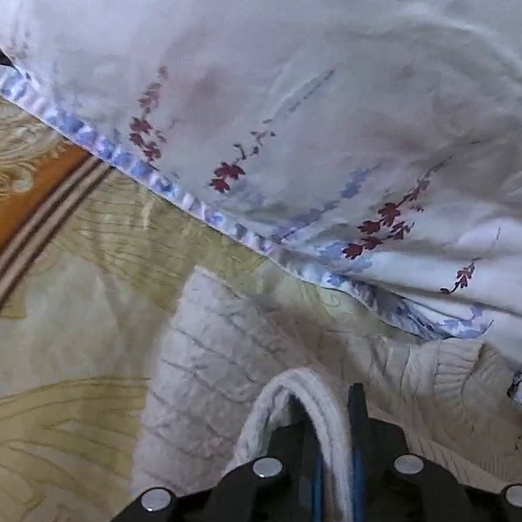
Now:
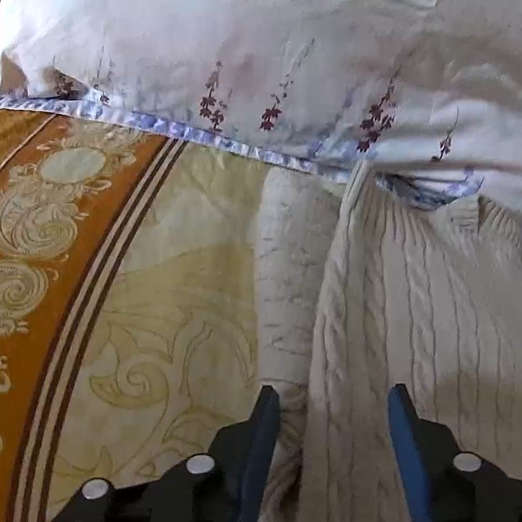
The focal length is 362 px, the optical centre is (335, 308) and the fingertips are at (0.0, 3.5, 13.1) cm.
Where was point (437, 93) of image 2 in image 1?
[480, 204]
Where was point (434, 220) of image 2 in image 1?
[415, 356]
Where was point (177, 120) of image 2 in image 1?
[105, 135]
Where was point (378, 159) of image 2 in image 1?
[369, 272]
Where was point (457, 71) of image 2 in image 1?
out of view
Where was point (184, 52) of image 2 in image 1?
[119, 39]
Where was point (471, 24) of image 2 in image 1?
out of view
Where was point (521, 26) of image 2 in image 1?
out of view
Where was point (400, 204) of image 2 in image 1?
[378, 325]
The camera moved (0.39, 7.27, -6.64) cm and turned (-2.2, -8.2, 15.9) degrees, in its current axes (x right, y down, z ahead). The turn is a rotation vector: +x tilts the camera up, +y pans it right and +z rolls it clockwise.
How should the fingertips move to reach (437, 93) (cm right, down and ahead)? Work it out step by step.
In image 1: (480, 204)
Lens distortion: too large to triangulate
Depth by eye: about 20.7 cm
Right of the camera: about 6.9 cm
Down from the camera: about -14.6 cm
Offset = (right, down, depth) - fingertips = (6.9, -14.6, 20.7) - (0.0, 3.5, 13.1) = (6.9, -18.1, 7.6) cm
Between the fingers? no
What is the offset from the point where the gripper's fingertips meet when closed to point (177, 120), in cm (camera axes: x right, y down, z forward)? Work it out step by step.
In image 1: (105, 135)
Lens distortion: too large to triangulate
Depth by eye: about 20.1 cm
Right of the camera: about -10.5 cm
Down from the camera: about -12.6 cm
Offset = (right, down, depth) - fingertips = (-10.5, -12.6, 20.1) - (0.0, 3.5, 13.1) = (-10.5, -16.1, 7.0) cm
Between the fingers? no
